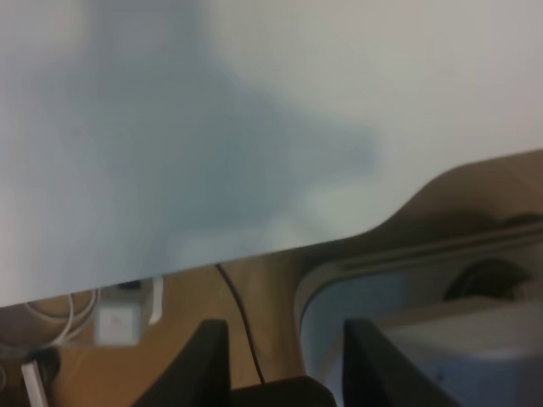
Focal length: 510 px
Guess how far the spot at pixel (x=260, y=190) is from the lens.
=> 253 millimeters
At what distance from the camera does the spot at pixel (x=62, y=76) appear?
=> 237 millimeters
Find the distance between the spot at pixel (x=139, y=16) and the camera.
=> 234 millimeters
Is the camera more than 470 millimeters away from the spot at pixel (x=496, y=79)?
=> no
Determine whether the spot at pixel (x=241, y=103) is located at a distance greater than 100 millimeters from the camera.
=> yes
